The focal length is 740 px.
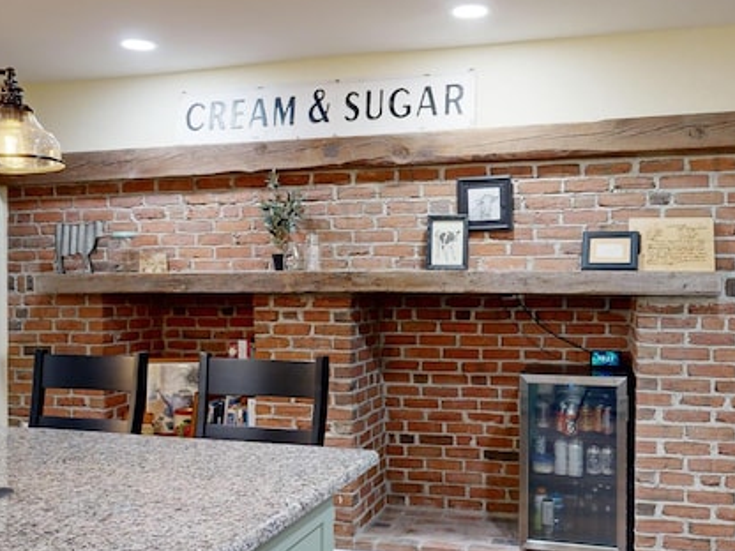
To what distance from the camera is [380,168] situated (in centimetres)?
345

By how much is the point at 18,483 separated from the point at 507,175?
232cm

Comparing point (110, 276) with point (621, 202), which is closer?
point (621, 202)

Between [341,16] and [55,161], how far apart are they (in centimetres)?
137

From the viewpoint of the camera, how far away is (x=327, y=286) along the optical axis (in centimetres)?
336

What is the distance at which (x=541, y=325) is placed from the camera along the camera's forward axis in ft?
11.6

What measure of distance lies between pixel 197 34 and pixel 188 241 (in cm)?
107

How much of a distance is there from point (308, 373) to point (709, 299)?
1734 mm

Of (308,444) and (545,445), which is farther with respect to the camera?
(545,445)

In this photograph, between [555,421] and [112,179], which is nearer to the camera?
[555,421]

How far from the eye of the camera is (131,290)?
369 centimetres

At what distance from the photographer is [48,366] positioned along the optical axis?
2464mm

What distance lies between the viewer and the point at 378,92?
341cm

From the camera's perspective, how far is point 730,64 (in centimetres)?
294

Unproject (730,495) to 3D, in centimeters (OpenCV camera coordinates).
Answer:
(147, 89, 291)

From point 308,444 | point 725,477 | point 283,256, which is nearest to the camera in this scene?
point 308,444

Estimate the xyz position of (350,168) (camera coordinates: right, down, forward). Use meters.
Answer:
(-0.08, -0.50, 3.49)

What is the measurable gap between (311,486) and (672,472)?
2.00m

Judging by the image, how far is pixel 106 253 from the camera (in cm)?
393

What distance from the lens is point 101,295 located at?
154 inches

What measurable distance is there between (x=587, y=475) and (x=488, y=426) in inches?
23.2

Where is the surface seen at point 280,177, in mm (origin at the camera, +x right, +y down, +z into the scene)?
(-418, -472, 3611)

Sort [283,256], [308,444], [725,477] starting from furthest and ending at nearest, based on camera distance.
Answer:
[283,256] → [725,477] → [308,444]
